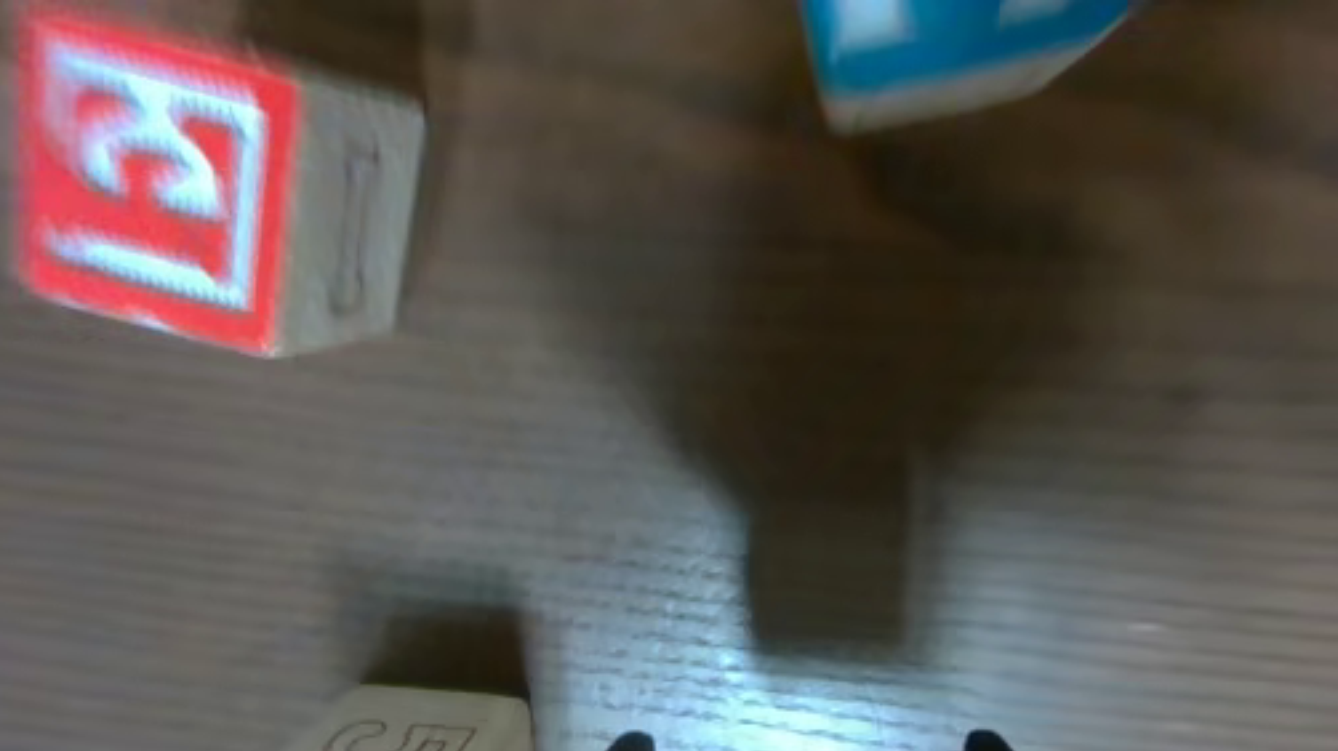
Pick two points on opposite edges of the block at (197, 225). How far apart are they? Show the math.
True size ≈ 3.0 cm
Opposite edges: (174, 330), (237, 55)
Size in the image = sqrt((237 - 174)^2 + (330 - 55)^2) = 282 px
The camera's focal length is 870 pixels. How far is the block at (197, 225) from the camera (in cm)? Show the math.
Depth = focal length * true size / size in the image = 870 * 3.0 / 282 = 9.3 cm
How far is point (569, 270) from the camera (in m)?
0.119
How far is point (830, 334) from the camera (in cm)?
12.0
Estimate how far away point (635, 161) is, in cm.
11.5
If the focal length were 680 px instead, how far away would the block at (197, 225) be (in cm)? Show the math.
Depth = focal length * true size / size in the image = 680 * 3.0 / 282 = 7.2 cm
